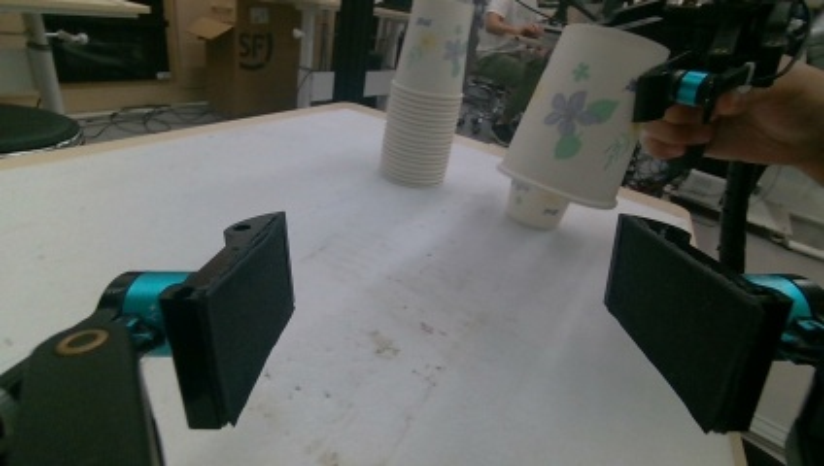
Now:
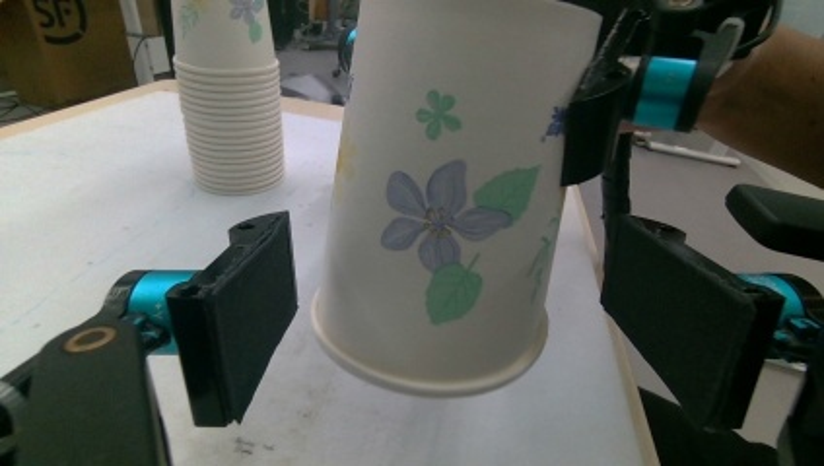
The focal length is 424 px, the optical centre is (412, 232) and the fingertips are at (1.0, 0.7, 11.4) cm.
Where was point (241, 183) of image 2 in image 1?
[416, 178]
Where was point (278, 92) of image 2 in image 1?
[457, 116]
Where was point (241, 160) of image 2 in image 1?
[421, 161]
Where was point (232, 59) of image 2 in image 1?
[434, 86]
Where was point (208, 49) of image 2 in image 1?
[421, 77]
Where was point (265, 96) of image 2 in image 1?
[448, 116]
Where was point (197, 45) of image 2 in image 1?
[414, 74]
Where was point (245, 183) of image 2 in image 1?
[419, 179]
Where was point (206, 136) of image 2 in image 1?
[400, 138]
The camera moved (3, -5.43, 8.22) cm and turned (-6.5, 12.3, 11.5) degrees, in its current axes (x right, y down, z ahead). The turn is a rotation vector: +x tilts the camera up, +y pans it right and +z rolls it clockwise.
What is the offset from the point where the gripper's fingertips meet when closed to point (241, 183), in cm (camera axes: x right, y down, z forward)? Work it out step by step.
Match in image 1: (416, 178)
Lens distortion: small
Without the rotation = (416, 178) rotated by (6.5, -12.3, -11.5) degrees = (307, 136)
Shift in x = 307 - 241 = 66 px
Pixels from centre = 307 - 412 = -105 px
Depth = (focal length * move right - pixels from centre * move ahead) / shift = (424 * 3 - (-105) * 8.22) / 66 = (1272 - (-863.1)) / 66 = 2135.1 / 66 = 32.4 cm
Right of the camera = (x - centre x) * depth / focal length = (241 - 412) * 32.4 / 424 = -13.1 cm
Down from the camera = (y - centre y) * depth / focal length = (183 - 232) * 32.4 / 424 = -3.7 cm
Offset = (right, down, depth) - fingertips = (-13.1, -3.7, 32.4) - (1.0, 0.7, 11.4) = (-14.1, -4.4, 21.0) cm
Would the fingertips close on that exact spot? no
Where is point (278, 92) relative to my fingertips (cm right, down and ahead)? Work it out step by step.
Match in image 1: (457, 116)
Lens distortion: small
Without the rotation = (457, 116) rotated by (6.5, -12.3, -11.5) degrees = (336, 64)
Shift in x = 336 - 278 = 58 px
Pixels from centre = 336 - 412 = -76 px
Depth = (focal length * move right - pixels from centre * move ahead) / shift = (424 * 3 - (-76) * 8.22) / 58 = (1272 - (-624.72)) / 58 = 1896.72 / 58 = 32.7 cm
Right of the camera: about -10.4 cm
Down from the camera: about -11.0 cm
Offset = (right, down, depth) - fingertips = (-10.4, -11.0, 32.7) - (1.0, 0.7, 11.4) = (-11.4, -11.7, 21.3) cm
Would the fingertips close on that exact spot? no
